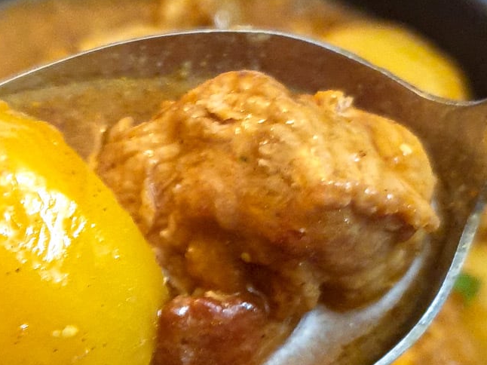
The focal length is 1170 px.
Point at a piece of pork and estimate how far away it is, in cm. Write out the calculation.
Pixel: (264, 214)
Edges: (160, 263), (418, 141)
Size in pixels = √((418 - 160)² + (263 - 141)²) = 285 px
Physical size ≈ 3.3 cm
Depth = focal length · physical size / size in pixels = 1170 · 3.3 / 285 = 13.5 cm
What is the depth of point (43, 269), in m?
0.127
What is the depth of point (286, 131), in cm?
13.3
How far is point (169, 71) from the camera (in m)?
0.162
